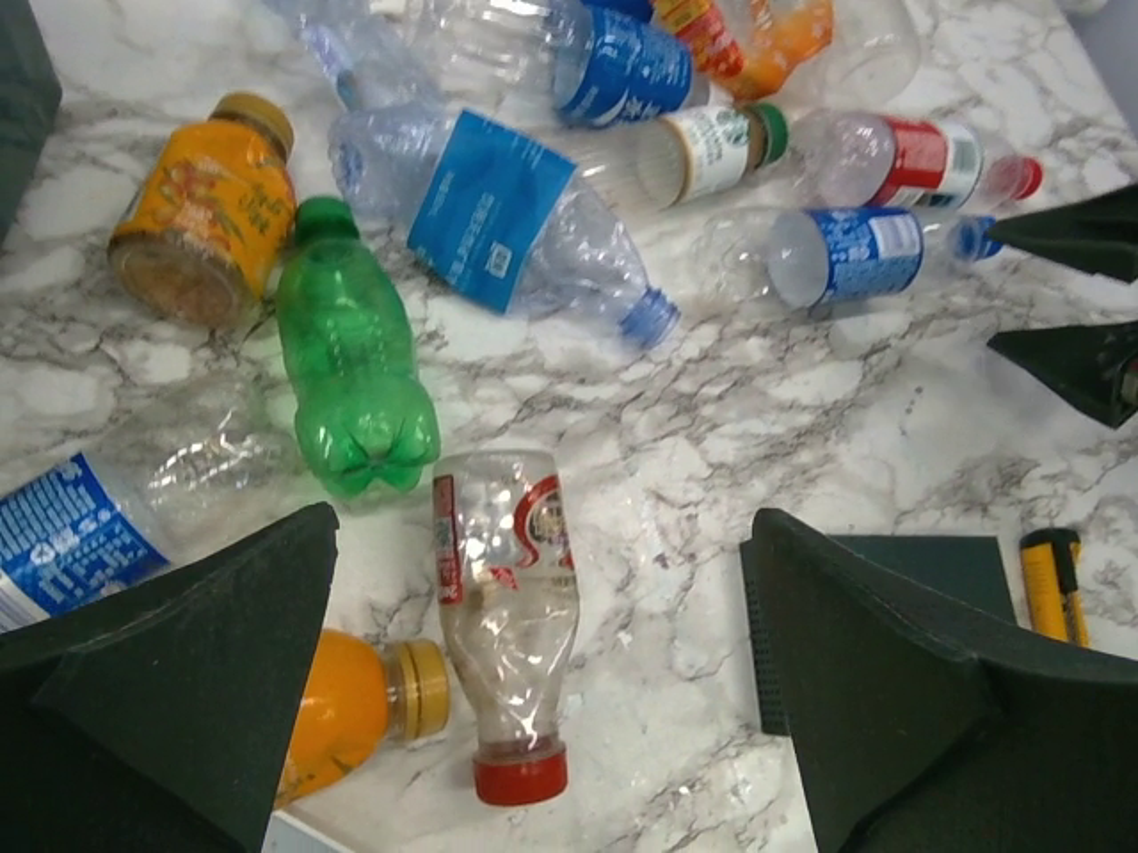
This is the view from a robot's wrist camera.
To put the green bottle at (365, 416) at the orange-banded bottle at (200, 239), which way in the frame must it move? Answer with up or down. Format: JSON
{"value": "up"}
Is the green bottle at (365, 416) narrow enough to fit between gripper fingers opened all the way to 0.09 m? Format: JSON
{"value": true}
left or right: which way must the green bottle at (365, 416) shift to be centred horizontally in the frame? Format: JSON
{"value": "right"}
